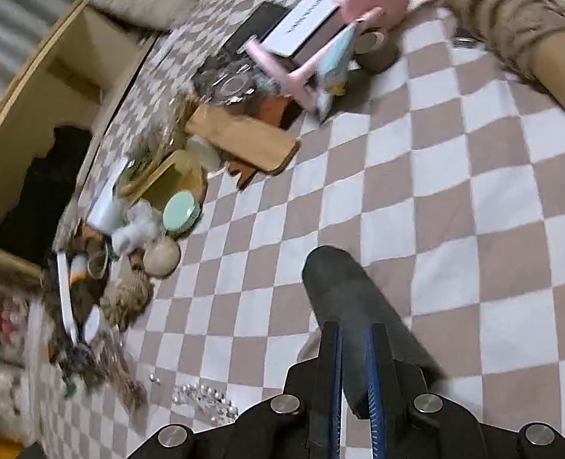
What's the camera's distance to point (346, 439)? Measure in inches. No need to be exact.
7 inches
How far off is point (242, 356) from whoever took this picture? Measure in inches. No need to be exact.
11 inches
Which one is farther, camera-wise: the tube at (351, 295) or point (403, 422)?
The tube at (351, 295)
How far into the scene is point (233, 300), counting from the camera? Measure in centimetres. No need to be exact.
31 centimetres
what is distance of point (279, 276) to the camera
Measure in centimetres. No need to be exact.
28 centimetres
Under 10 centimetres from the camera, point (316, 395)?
Yes
